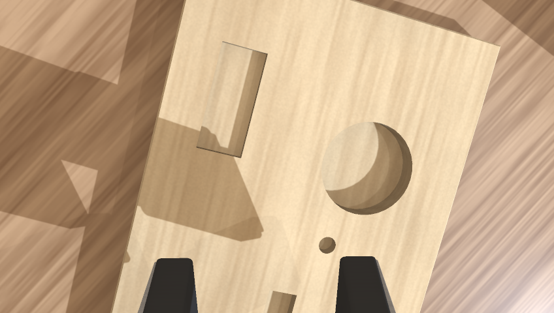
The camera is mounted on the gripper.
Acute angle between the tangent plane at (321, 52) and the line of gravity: 90 deg
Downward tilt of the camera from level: 78 deg
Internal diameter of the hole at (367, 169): 3cm
